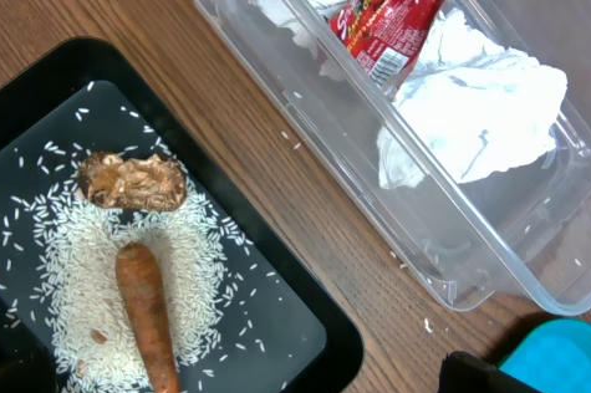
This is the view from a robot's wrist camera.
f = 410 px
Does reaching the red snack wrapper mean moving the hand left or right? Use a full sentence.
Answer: For alignment with the red snack wrapper, the direction of travel is right.
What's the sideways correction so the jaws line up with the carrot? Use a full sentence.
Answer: The left/right gap between the gripper fingers and the carrot measures 6.5 cm to the left.
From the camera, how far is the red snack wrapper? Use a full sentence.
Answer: The camera sees the red snack wrapper at a depth of 28.1 cm.
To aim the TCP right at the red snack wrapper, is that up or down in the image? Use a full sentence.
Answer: In the wrist camera image, pointing straight at the red snack wrapper requires the gripper to move up.
